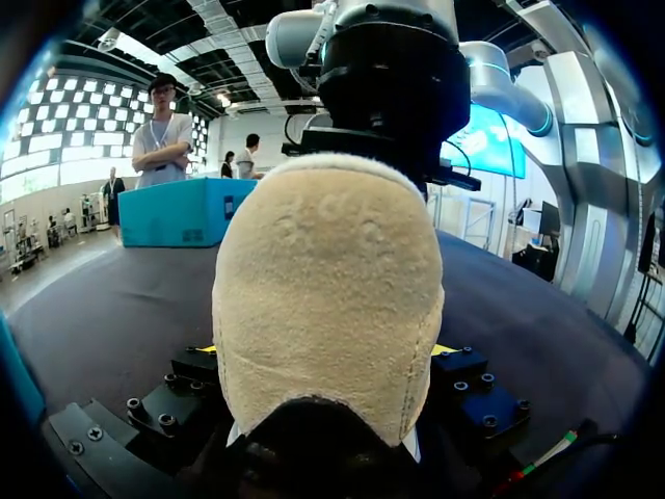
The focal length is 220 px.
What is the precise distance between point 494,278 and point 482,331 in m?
0.182

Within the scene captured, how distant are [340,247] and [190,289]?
9.85 inches

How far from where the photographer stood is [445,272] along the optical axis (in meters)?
0.314

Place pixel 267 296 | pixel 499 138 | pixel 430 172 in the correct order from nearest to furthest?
1. pixel 267 296
2. pixel 430 172
3. pixel 499 138

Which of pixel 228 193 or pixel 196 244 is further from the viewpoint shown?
pixel 228 193

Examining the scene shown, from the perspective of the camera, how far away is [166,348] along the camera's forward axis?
0.415 ft

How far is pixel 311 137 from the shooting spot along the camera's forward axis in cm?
11.9

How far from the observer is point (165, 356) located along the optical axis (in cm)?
11.9

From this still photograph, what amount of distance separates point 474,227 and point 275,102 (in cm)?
598.2

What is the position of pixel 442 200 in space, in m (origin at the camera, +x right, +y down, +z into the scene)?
(1.918, -0.936, 3.361)

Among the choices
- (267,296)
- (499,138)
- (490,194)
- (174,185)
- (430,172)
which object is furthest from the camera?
(490,194)

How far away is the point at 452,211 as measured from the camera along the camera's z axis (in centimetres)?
323.8

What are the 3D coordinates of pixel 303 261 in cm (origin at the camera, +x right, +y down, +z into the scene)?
(-0.6, 0.2, 4.8)

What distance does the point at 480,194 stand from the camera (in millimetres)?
2740

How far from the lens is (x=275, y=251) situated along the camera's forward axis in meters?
0.049

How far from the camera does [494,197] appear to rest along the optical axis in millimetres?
2538

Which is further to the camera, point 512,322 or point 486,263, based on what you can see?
point 486,263

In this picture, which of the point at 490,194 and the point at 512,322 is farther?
the point at 490,194

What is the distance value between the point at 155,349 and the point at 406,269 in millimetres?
187

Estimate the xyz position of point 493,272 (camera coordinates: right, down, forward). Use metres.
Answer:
(0.290, 0.033, 0.314)

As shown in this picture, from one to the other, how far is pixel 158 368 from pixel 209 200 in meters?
0.346

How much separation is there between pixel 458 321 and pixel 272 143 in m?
6.831

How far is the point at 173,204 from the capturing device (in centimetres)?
35.7
